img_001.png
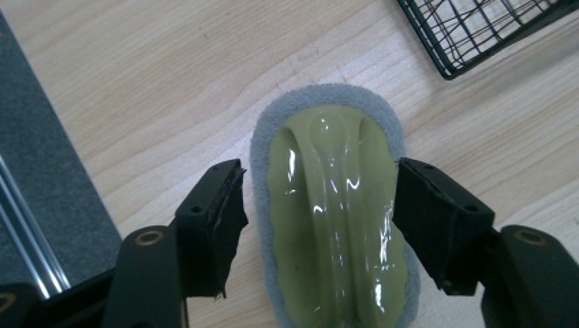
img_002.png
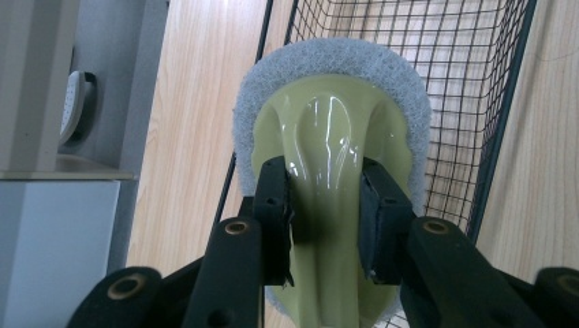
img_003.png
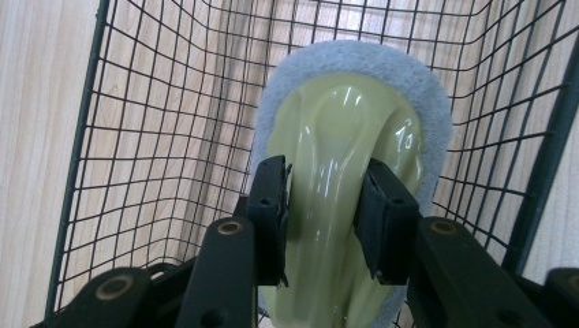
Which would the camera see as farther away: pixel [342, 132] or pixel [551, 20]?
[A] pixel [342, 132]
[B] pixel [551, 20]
[B]
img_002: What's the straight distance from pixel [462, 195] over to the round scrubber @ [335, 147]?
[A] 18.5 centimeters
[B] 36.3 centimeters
[A]
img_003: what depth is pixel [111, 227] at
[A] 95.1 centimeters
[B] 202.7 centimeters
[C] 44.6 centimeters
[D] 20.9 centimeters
[D]
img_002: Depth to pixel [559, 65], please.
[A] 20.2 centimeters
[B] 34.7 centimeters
[A]
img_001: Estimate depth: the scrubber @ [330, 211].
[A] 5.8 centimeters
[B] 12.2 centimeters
[B]
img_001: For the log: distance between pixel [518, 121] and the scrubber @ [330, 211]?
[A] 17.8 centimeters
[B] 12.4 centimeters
[B]
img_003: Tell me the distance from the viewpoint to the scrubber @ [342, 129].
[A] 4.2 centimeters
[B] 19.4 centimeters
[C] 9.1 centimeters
[C]
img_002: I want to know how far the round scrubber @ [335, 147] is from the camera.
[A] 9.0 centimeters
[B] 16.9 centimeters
[A]
